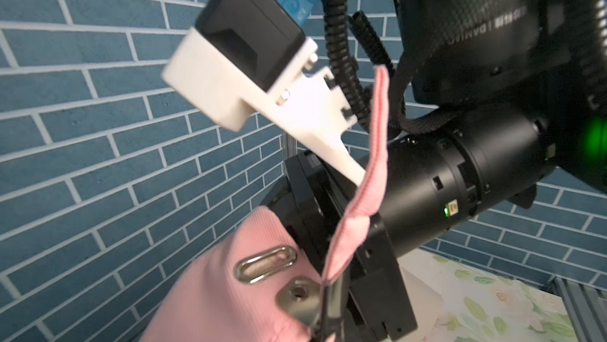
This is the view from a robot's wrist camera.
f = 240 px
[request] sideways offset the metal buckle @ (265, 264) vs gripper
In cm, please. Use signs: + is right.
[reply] -2.5
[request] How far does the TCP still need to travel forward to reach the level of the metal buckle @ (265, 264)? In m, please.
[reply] 0.009
